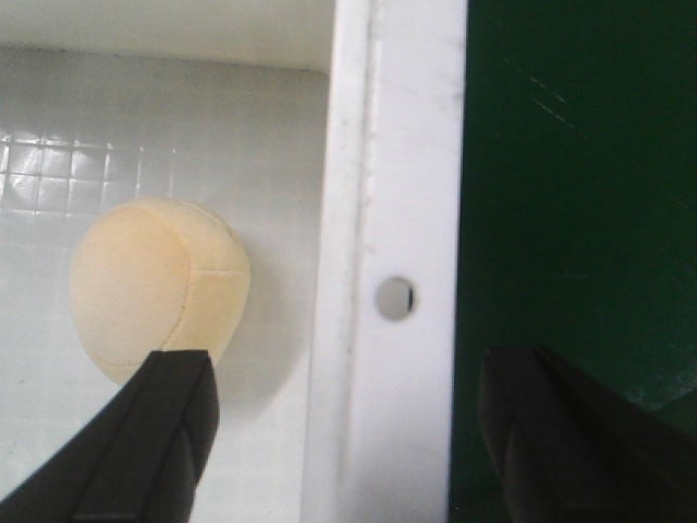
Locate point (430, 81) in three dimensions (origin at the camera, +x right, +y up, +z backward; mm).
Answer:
(15, 32, -96)

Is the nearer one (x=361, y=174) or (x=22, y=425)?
(x=361, y=174)

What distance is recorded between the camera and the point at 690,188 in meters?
0.336

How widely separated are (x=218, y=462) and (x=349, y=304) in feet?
0.744

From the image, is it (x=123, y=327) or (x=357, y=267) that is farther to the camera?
(x=123, y=327)

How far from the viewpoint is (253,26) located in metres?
0.240

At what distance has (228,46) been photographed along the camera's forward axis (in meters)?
0.265

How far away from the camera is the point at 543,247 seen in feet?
1.090

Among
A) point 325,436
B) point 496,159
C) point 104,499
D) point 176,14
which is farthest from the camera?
point 496,159

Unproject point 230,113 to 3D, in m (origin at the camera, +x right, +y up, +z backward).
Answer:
(-0.064, 0.080, -0.289)

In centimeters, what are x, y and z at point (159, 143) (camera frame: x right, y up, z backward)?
(-10.1, 6.3, -28.8)

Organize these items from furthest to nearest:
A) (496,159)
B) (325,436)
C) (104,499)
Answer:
(496,159), (325,436), (104,499)

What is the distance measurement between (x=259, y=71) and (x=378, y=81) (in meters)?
0.211

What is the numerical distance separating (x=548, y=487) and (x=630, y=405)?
2.6cm

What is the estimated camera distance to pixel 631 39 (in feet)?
1.126

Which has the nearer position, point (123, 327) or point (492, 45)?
point (123, 327)

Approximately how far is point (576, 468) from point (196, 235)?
20.3cm

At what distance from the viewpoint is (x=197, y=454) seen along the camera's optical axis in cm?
9.9

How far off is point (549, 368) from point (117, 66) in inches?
10.86

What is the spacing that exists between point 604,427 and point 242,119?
0.816ft

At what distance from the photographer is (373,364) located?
0.297 ft

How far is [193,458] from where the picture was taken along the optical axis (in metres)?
0.096

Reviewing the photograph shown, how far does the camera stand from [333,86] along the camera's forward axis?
0.101 m
